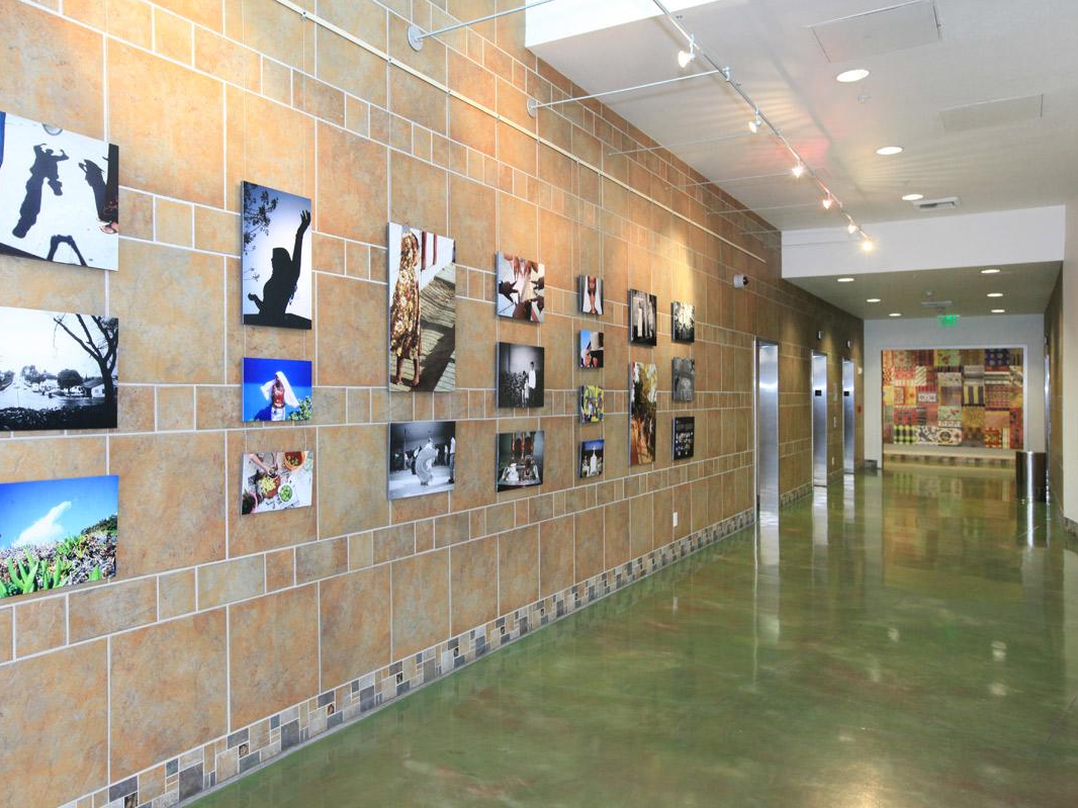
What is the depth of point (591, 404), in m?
6.668
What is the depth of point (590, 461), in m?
6.691
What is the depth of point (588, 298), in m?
6.686
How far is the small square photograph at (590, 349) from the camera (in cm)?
665.2
